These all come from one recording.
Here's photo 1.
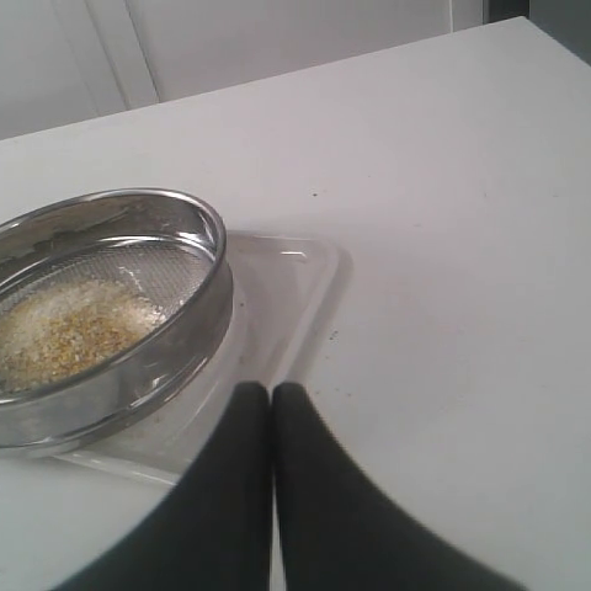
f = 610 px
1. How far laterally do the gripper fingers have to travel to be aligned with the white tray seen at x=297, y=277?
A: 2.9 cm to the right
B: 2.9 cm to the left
A
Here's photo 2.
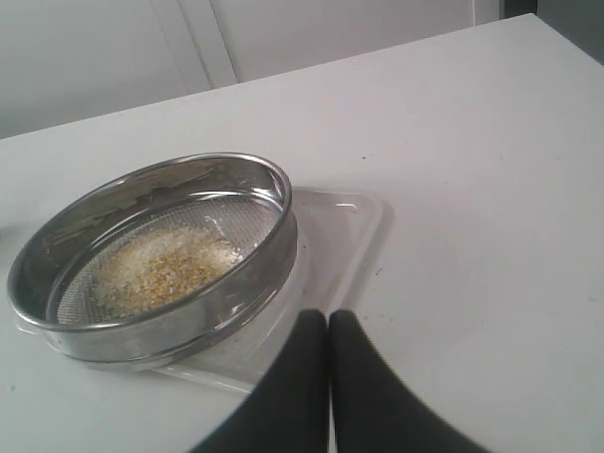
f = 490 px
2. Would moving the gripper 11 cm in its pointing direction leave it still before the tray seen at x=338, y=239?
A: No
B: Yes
B
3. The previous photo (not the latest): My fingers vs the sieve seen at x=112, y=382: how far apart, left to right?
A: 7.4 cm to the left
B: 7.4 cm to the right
A
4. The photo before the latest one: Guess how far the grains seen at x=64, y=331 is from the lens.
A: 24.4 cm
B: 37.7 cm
B
